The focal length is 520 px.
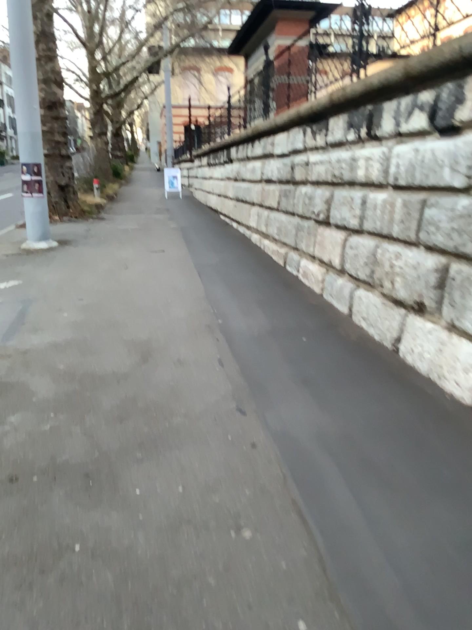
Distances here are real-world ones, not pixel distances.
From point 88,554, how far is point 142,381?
181cm

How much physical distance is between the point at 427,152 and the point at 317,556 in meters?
3.26

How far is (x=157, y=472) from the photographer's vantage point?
2.74 metres

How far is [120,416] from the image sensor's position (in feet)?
11.1

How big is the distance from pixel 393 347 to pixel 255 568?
282cm

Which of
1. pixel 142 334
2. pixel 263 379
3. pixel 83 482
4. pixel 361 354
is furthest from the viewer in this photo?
pixel 142 334

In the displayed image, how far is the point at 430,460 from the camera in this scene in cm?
281

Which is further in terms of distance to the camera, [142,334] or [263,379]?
[142,334]

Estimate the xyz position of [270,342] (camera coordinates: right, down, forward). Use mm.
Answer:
(319, 306, 4676)

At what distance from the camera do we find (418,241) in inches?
166

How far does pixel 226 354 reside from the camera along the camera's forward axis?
4.41 m

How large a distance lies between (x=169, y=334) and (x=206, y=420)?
5.64ft

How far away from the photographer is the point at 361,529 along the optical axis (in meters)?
2.27

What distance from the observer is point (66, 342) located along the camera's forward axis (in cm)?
478

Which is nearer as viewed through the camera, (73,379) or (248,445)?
(248,445)

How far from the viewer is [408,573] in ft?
6.63

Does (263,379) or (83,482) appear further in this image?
(263,379)

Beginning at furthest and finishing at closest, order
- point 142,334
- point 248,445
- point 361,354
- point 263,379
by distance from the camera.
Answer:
point 142,334 > point 361,354 > point 263,379 > point 248,445

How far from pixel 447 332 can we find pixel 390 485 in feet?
5.12

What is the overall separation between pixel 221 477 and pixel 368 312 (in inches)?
108

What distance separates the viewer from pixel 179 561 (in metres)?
2.12

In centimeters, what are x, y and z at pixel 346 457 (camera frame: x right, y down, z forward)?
(61, 81, 283)

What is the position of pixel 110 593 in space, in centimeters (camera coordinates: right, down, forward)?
(-47, 108, 196)
